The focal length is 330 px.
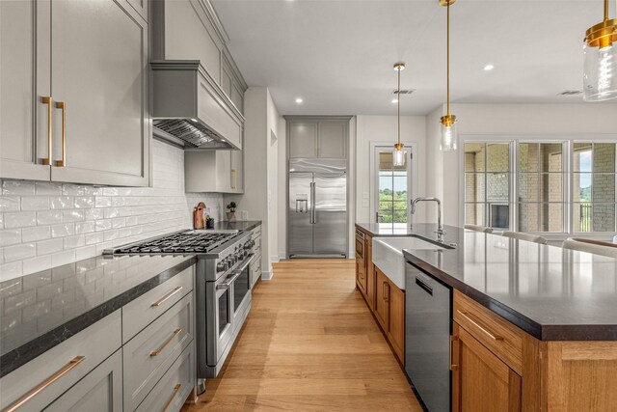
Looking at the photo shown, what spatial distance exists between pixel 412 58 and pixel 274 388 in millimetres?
3619

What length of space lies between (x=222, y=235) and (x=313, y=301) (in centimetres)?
155

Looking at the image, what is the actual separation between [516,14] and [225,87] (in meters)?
2.82

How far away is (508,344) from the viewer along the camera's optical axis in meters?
0.98

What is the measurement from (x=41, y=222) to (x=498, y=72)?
4922mm

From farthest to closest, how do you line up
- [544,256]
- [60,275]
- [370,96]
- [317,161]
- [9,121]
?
[317,161]
[370,96]
[544,256]
[60,275]
[9,121]

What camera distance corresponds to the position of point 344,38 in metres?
3.33

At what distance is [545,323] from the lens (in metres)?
0.83

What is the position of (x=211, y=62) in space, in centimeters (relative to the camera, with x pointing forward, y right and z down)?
(300, -87, -129)

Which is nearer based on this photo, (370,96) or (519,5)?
(519,5)

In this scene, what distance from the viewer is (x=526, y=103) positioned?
5629mm

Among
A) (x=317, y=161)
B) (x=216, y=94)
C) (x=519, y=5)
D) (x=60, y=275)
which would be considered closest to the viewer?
(x=60, y=275)

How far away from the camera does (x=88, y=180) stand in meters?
1.38

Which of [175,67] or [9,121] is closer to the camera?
[9,121]

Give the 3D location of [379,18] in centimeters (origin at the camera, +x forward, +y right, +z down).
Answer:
(299, 63, -168)

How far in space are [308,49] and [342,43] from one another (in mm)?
385

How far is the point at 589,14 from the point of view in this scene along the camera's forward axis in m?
2.94

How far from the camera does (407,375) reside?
2.06m

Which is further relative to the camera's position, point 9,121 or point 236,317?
point 236,317

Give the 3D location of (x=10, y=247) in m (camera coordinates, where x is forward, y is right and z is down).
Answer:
(1.36, -1.22, 0.17)

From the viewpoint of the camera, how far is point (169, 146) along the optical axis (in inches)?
114

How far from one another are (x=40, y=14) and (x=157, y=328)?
1.24 metres

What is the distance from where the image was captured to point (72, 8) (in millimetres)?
1282
